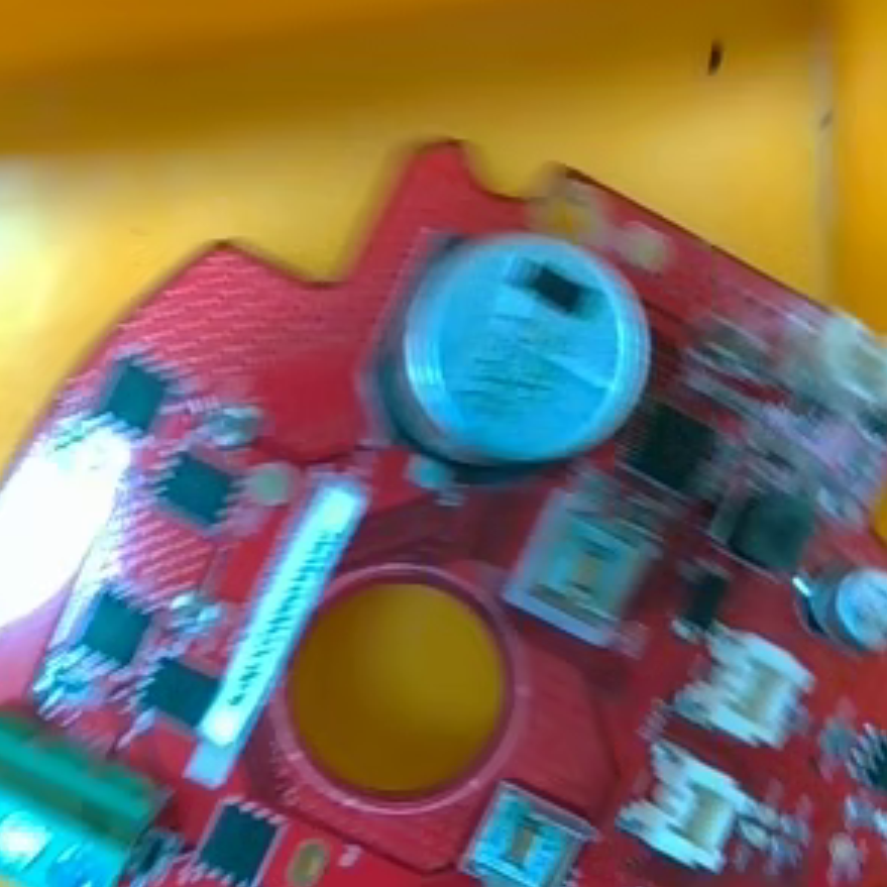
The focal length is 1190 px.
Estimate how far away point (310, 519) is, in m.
0.10
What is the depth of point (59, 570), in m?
0.10
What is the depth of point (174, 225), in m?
0.10
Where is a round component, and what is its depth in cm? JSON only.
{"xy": [582, 361], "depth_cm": 9.4}
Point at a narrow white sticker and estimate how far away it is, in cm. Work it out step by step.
Position in the image: (325, 528)
Endpoints: (193, 780), (348, 481)
Span in the image = √((348 - 193)² + (780 - 481)²) = 337 px
Real span ≈ 2.9 cm
Distance = focal length × real span / span in the image = 1190 × 2.9 / 337 = 10.2 cm
